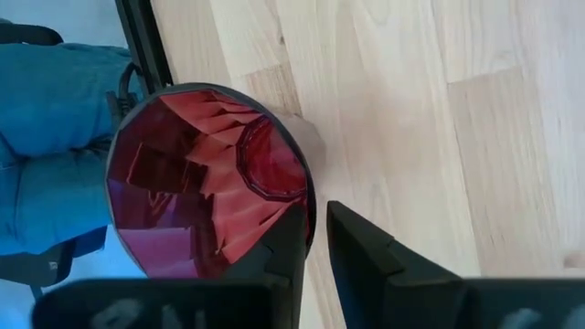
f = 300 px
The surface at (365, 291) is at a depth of 2.9 in.
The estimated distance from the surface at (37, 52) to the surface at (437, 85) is 23.6 in.
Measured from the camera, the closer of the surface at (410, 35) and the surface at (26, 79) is the surface at (410, 35).
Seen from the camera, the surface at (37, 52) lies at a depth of 18.9 in.
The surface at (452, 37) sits 7.2 in from the camera.
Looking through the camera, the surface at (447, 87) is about 7.4 in away.
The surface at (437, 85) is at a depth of 7.4 in.
